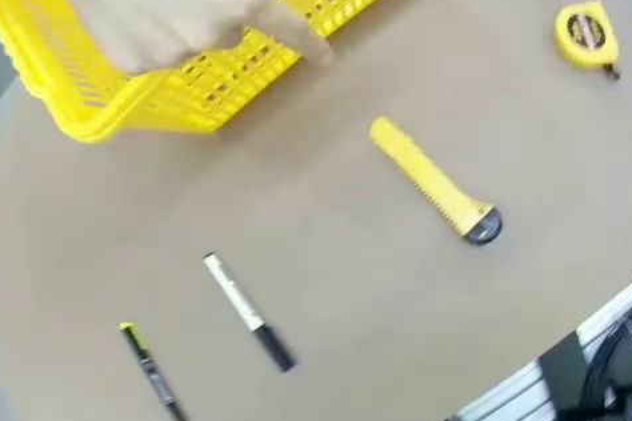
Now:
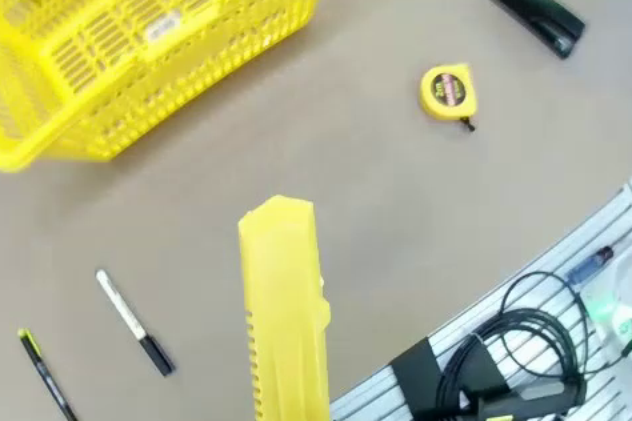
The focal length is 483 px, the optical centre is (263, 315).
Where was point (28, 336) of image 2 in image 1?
[131, 329]
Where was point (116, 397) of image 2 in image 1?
[229, 395]
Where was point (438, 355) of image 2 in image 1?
[585, 344]
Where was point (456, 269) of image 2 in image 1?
[611, 245]
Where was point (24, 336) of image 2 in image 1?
[126, 328]
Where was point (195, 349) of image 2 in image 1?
[318, 341]
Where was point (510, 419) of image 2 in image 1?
out of view
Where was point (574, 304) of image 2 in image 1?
out of view
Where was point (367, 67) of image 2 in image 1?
[492, 14]
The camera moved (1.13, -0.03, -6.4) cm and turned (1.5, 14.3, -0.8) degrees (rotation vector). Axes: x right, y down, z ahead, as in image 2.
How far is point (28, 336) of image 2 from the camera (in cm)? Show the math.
In image 1: (131, 329)
Lens distortion: too large to triangulate
Estimated depth ≈ 52.5 cm
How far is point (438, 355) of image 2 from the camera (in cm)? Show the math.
In image 1: (585, 344)
Lens distortion: too large to triangulate
Estimated depth ≈ 62.3 cm
